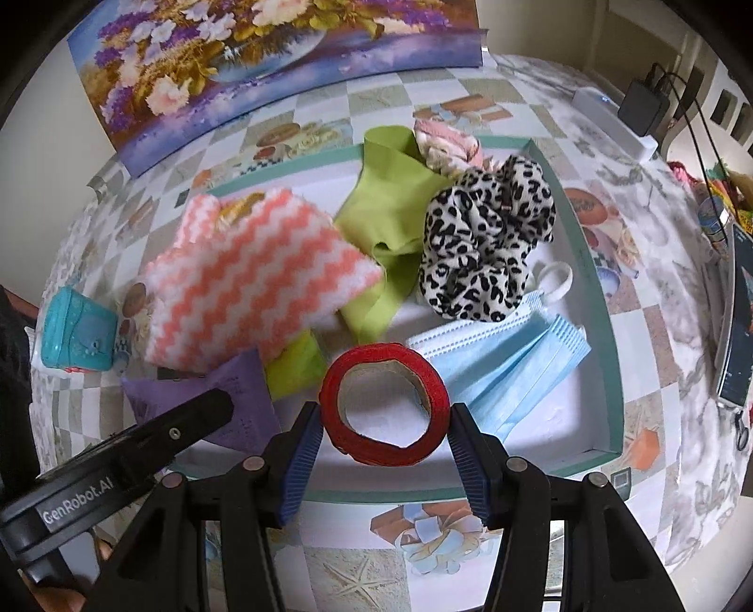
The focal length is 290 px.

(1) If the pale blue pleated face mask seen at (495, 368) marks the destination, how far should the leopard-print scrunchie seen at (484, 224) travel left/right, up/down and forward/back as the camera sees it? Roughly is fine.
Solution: 1 centimeter right, then 7 centimeters down, then 1 centimeter forward
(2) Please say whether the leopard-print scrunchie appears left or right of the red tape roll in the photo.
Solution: right
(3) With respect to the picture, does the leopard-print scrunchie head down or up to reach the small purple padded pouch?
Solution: down
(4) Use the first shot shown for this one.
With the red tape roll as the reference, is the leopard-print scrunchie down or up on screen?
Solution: up
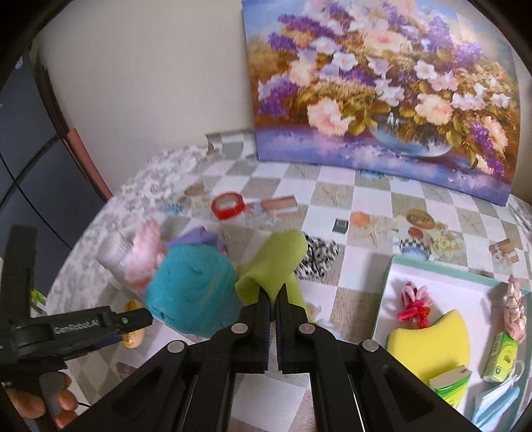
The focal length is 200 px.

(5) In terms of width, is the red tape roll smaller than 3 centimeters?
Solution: no
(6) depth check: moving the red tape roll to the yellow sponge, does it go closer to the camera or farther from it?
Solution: closer
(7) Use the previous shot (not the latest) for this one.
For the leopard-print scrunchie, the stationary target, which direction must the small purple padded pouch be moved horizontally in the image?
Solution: right
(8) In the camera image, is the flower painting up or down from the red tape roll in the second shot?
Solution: up
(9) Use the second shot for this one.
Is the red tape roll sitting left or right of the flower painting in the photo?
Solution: left
